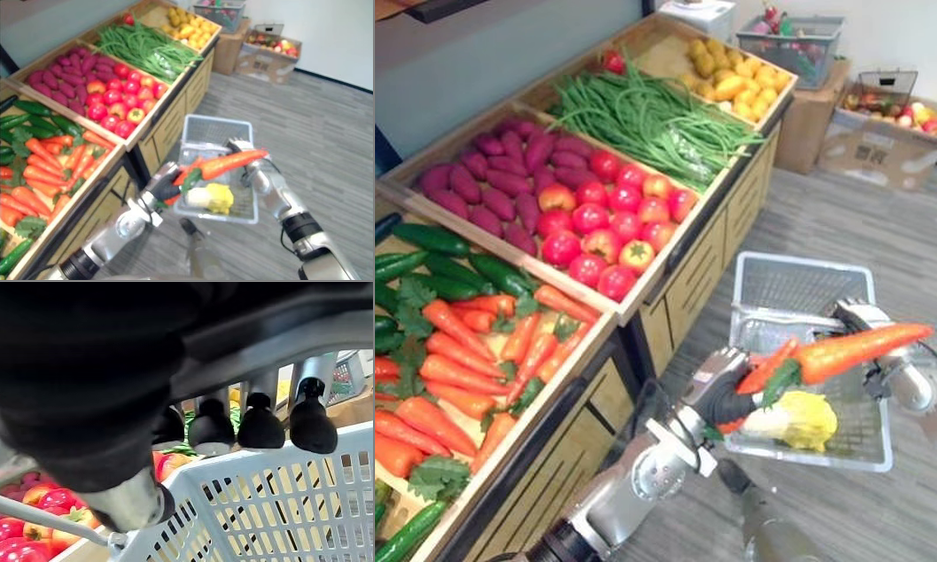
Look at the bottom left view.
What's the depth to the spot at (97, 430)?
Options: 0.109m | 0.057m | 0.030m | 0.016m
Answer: 0.057m
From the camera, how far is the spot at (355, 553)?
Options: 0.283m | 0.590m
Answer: 0.283m
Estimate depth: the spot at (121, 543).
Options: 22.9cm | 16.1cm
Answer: 22.9cm
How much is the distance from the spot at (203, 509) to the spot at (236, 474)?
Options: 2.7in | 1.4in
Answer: 2.7in
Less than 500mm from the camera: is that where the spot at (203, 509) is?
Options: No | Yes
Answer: Yes
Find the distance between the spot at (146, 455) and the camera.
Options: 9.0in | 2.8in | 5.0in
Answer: 2.8in
